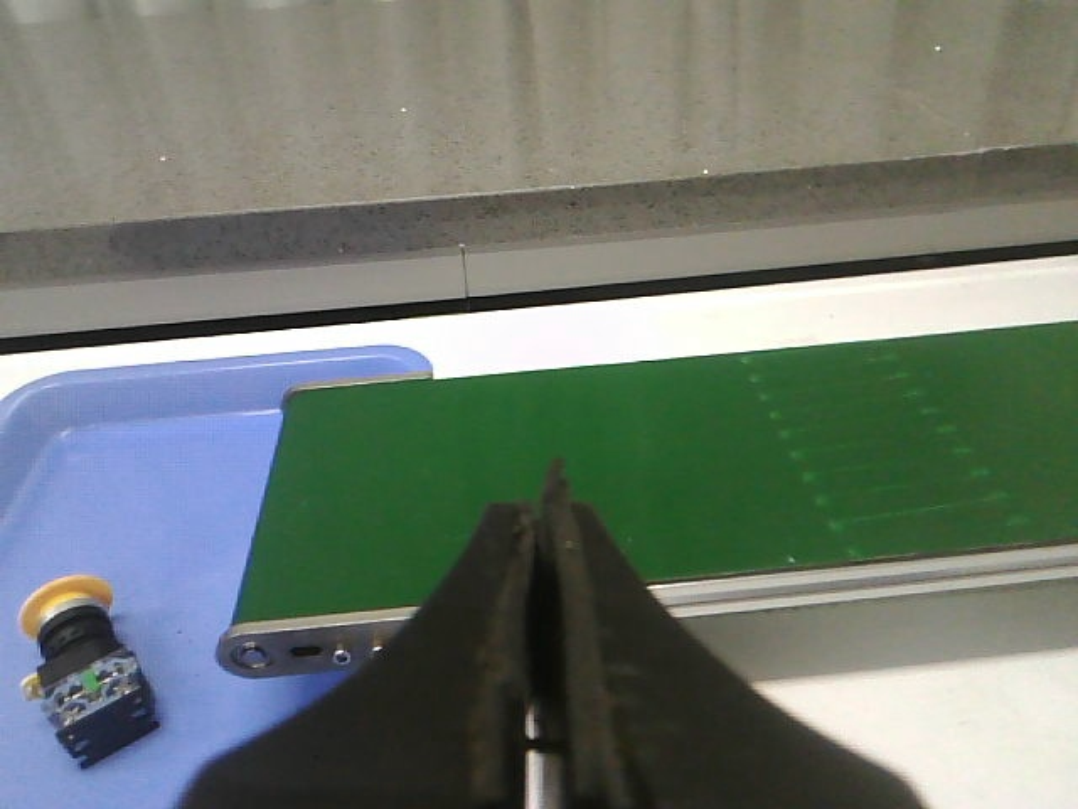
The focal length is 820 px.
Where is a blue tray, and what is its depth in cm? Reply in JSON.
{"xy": [169, 487], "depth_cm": 47.5}
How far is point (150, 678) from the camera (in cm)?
37.7
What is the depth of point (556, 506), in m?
0.118
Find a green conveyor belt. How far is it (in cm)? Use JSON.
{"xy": [674, 471], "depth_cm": 37.5}
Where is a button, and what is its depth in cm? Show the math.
Location: (74, 663)
Edge pixels: (46, 585), (112, 753)
Size in the image = √((112 - 46)² + (753 - 585)²) = 180 px
Actual size ≈ 8.2 cm
Depth = focal length · actual size / size in the image = 820 · 8.2 / 180 = 37.4 cm
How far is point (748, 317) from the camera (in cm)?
58.6
